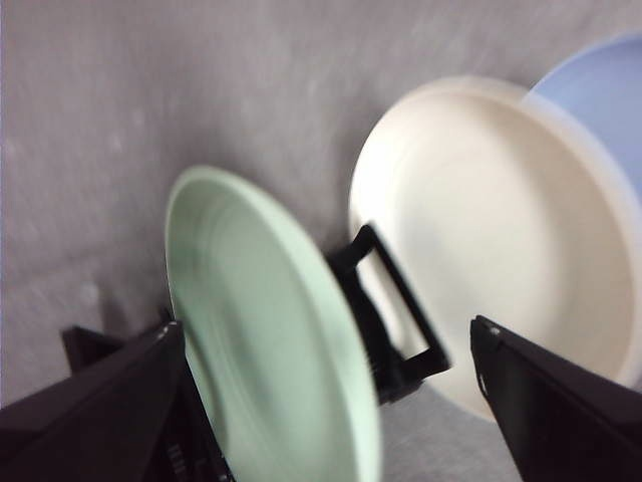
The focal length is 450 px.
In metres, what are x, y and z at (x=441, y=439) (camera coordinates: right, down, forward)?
(0.082, 0.143, 0.331)

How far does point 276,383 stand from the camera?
0.813ft

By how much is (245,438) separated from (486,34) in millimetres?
460

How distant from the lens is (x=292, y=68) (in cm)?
44.7

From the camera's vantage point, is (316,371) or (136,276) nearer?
(316,371)

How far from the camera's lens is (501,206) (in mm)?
262

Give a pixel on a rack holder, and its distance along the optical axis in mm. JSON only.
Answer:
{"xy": [375, 339], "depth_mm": 333}

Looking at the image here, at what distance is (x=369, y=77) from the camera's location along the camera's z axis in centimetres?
45.3

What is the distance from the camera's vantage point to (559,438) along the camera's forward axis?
0.09 meters

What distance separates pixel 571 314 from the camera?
234 mm

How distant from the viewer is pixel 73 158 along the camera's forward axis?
385 millimetres

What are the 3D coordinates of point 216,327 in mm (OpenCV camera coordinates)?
(-71, 54, 288)

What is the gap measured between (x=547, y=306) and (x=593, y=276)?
4.0cm

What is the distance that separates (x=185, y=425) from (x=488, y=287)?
0.701 feet

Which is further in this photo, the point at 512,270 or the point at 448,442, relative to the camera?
the point at 448,442

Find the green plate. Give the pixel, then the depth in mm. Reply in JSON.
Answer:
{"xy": [271, 331], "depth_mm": 240}

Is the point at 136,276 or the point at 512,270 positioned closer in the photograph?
the point at 512,270

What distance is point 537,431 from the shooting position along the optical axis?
101 mm

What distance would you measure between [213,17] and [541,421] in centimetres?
47.7
